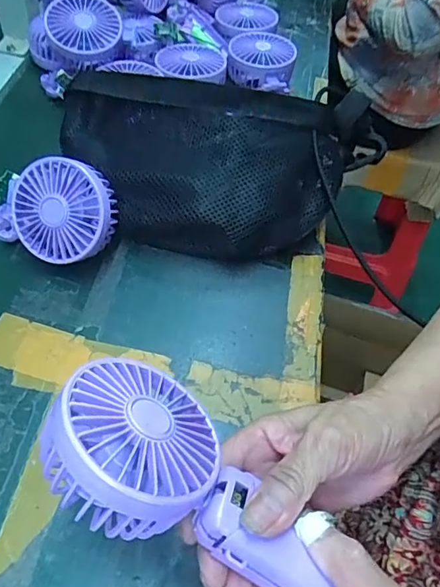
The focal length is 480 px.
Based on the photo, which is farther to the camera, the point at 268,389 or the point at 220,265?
the point at 220,265

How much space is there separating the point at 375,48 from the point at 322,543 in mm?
877

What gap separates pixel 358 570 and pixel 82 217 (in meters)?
0.312

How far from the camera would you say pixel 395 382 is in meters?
0.297

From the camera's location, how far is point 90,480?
0.658 ft

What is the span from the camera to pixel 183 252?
0.449m

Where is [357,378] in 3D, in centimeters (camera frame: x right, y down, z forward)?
(32.1, 19.7, 111.9)

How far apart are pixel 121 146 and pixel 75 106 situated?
5.7 cm

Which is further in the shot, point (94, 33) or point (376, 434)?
point (94, 33)

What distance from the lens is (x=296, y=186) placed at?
0.442 m

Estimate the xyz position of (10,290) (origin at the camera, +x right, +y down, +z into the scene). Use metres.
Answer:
(-0.182, -0.003, 0.411)

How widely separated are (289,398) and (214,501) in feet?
0.489

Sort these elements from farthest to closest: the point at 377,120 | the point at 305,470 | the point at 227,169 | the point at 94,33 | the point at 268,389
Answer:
the point at 377,120 → the point at 94,33 → the point at 227,169 → the point at 268,389 → the point at 305,470

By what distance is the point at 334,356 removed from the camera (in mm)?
1088

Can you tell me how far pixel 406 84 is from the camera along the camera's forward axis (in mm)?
863

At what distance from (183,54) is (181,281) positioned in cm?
32.7

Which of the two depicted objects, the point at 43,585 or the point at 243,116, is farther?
the point at 243,116

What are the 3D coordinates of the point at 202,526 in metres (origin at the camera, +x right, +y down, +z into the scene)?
(-0.009, 0.112, 0.231)

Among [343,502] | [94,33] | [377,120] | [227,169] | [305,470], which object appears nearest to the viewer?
[305,470]

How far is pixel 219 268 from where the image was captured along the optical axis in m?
0.446

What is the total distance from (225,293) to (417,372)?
181 mm

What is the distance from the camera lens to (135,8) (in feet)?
2.051

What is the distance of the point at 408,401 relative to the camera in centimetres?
28.7
